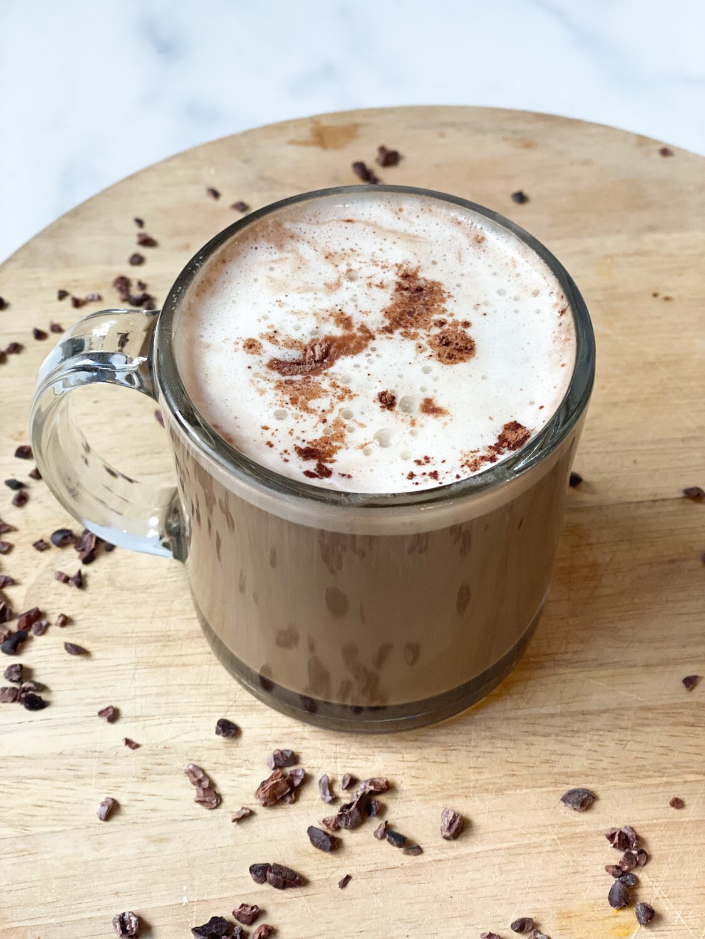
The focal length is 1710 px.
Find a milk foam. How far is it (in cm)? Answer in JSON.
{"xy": [377, 343], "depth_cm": 34.0}
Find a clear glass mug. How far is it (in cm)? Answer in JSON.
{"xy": [323, 548], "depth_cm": 31.7}
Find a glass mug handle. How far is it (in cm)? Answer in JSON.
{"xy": [73, 452], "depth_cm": 37.2}
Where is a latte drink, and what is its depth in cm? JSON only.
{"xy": [376, 449], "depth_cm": 32.3}
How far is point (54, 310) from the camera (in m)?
0.439
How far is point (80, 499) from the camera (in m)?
0.374
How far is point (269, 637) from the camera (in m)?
0.350
